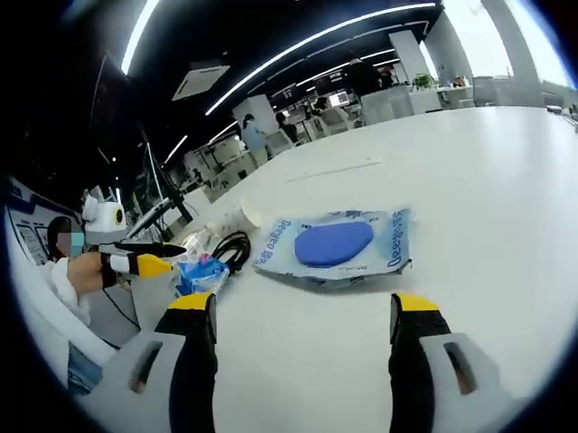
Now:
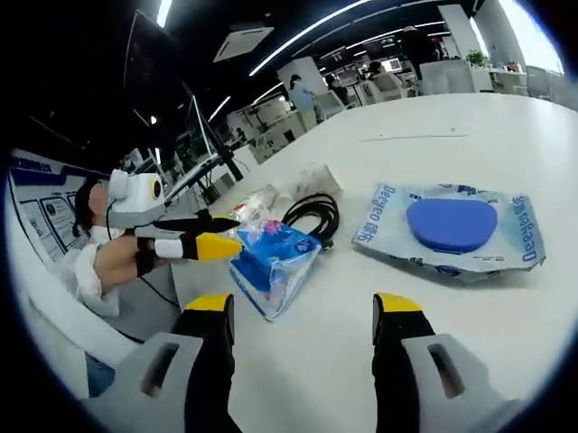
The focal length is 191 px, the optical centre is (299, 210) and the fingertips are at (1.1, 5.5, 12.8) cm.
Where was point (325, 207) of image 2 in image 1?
[242, 242]
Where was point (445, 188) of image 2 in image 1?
[334, 215]
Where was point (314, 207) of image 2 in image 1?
[236, 242]
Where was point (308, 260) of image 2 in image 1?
[219, 280]
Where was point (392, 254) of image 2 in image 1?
[277, 272]
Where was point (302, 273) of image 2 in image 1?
[215, 291]
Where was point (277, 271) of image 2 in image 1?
[196, 287]
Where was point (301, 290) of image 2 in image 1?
[217, 304]
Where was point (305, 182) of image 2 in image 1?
[227, 223]
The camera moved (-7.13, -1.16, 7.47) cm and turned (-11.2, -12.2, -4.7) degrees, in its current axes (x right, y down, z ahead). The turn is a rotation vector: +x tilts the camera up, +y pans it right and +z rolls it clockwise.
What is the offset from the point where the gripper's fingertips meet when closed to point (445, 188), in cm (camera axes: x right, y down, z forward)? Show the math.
Same point in image 1: (334, 215)
Lens distortion: too large to triangulate
Estimated depth ≈ 18.6 cm
Right of the camera ≈ 18.2 cm
Down from the camera ≈ -2.8 cm
Offset = (right, down, depth) - fingertips = (18.2, -2.8, 18.6) - (1.1, 5.5, 12.8) = (17.1, -8.3, 5.8) cm
Is that point where the fingertips would close? no
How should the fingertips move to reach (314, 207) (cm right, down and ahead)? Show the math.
Same point in image 1: (236, 242)
Lens distortion: too large to triangulate
Estimated depth ≈ 30.3 cm
Right of the camera = (x - centre x) × depth / focal length = (314 - 299) × 30.3 / 191 = 2.4 cm
Down from the camera = (y - centre y) × depth / focal length = (207 - 210) × 30.3 / 191 = -0.5 cm
Offset = (right, down, depth) - fingertips = (2.4, -0.5, 30.3) - (1.1, 5.5, 12.8) = (1.3, -6.0, 17.5) cm
Is that point where the fingertips would close? no
